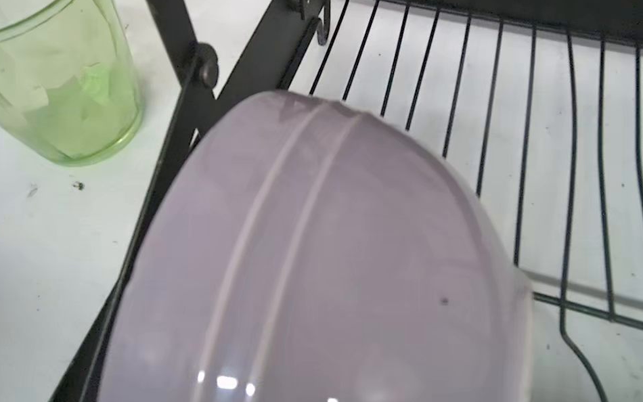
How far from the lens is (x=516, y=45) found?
0.251 m

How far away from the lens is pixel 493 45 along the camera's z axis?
9.93 inches

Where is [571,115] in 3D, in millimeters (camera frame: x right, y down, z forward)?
(124, -40, 226)

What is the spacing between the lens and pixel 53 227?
22.6cm

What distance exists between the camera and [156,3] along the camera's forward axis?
89mm

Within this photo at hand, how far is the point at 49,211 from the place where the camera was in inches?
9.08

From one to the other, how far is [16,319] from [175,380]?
180 millimetres

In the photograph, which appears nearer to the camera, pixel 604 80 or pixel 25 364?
pixel 25 364

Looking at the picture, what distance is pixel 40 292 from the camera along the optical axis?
8.28 inches

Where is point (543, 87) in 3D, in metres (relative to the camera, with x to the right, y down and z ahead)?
(0.115, -0.055, 0.235)

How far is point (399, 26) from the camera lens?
26.5cm

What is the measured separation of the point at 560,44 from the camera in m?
0.253

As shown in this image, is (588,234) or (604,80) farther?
(604,80)

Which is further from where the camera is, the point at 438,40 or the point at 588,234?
the point at 438,40

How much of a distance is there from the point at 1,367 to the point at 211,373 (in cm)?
18.0

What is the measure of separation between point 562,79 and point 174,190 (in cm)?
22.6

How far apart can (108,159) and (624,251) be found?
0.820 feet
